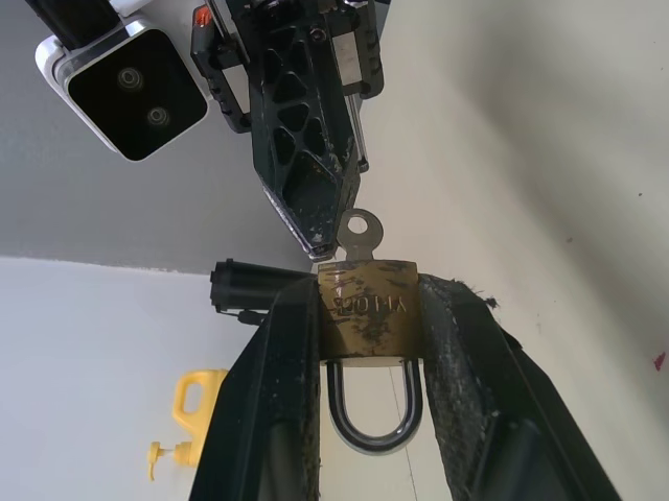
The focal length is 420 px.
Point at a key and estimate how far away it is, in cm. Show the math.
Position in the image: (355, 235)
Edges: (338, 234), (383, 234)
Span in pixels = 383 - 338 = 45 px
Real span ≈ 1.1 cm
Distance = focal length * real span / span in pixels = 420 * 1.1 / 45 = 10.3 cm
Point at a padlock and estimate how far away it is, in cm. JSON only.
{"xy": [367, 311], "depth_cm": 8.9}
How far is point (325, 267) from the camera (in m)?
0.099
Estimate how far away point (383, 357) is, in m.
0.086
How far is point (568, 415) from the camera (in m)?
0.060
